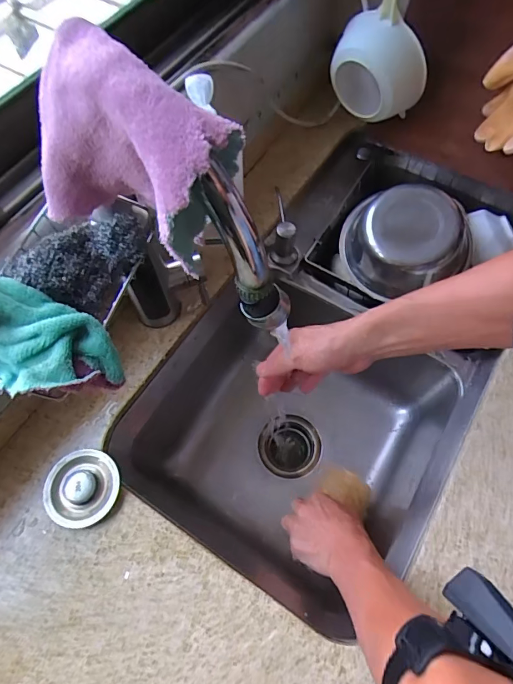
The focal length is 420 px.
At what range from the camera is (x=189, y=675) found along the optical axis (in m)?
0.409

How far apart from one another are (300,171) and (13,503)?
2.044ft

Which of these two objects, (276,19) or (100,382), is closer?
(100,382)

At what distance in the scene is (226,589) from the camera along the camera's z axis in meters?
0.440

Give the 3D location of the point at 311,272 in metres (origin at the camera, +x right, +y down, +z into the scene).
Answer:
(0.087, -0.110, 0.654)

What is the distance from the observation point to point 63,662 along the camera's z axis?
415 mm

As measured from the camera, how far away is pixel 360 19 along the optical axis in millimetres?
564

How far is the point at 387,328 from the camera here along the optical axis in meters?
0.405

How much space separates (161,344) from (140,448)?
0.211 metres

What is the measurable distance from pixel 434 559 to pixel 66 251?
480mm

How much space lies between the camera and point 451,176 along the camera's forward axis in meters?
0.711

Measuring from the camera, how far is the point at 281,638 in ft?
1.379

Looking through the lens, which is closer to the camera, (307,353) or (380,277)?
(307,353)

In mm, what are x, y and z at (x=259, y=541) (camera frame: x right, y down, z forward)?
(4, 289, 600)

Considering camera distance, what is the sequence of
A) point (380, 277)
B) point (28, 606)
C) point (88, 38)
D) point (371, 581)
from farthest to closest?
point (380, 277) → point (28, 606) → point (371, 581) → point (88, 38)

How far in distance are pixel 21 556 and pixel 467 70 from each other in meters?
0.854

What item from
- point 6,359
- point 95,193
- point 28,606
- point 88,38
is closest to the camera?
point 88,38

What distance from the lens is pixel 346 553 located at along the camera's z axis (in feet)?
1.434

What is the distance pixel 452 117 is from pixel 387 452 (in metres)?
0.537

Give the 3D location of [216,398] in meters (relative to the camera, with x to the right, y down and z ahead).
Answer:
(-0.072, 0.102, 0.743)

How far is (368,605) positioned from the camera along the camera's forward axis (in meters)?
0.364

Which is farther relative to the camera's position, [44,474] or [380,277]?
[380,277]

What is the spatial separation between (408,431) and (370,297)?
0.236 metres
